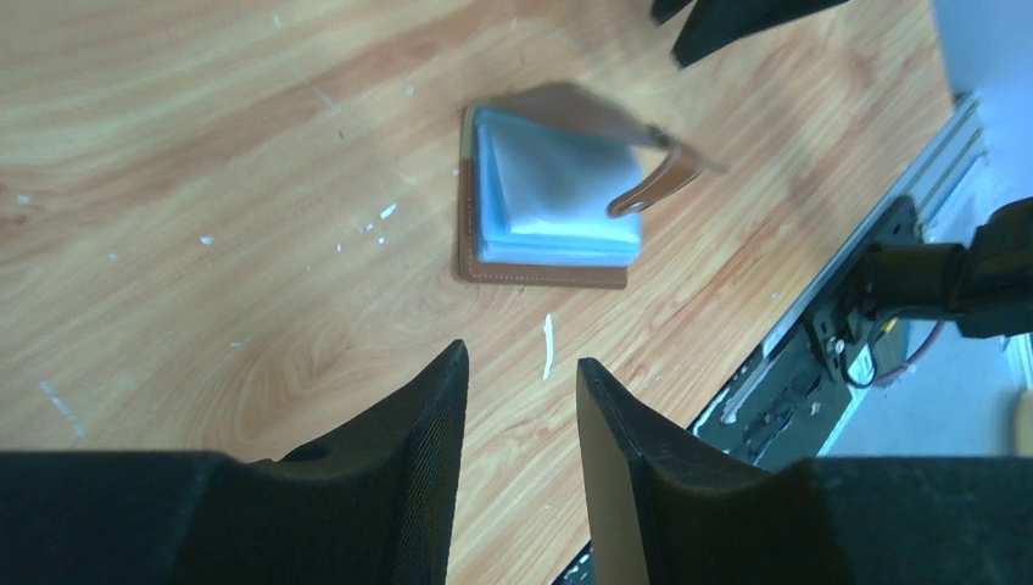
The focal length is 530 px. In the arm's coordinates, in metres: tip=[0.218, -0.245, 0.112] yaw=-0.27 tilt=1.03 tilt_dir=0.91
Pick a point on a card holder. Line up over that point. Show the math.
Card holder: at (560, 234)
Going straight down, the gripper lands at: (405, 345)
Offset right in the image ≈ 0.065 m
Offset up in the image ≈ 0.053 m
Image right, in the arm's axes = (cos(yaw), sin(yaw)) = (cos(-0.27), sin(-0.27)) = (0.964, -0.267)
Image up, in the arm's axes = (-sin(yaw), cos(yaw)) = (0.267, 0.964)
Move = offset right * image right + offset up * image up = 0.065 * (0.964, -0.267) + 0.053 * (0.267, 0.964) = (0.077, 0.034) m
Target = tip + move = (0.218, -0.245) + (0.077, 0.034) = (0.295, -0.211) m
Distance to move = sqrt(0.077^2 + 0.034^2) = 0.084 m
Already lined up (within 0.02 m)? 0.084 >= 0.02, so no
